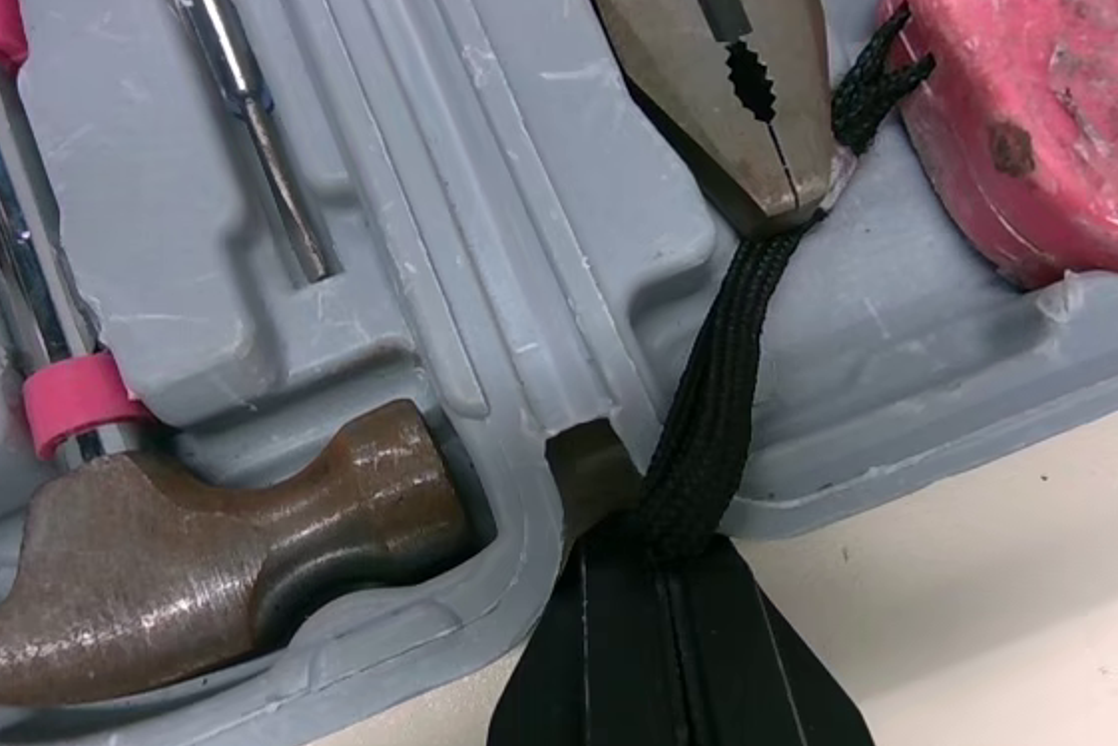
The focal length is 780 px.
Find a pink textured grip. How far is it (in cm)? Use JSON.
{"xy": [78, 395], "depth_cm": 8.8}
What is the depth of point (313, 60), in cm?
9.2
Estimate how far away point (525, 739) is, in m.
0.063
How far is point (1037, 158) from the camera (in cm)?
8.7
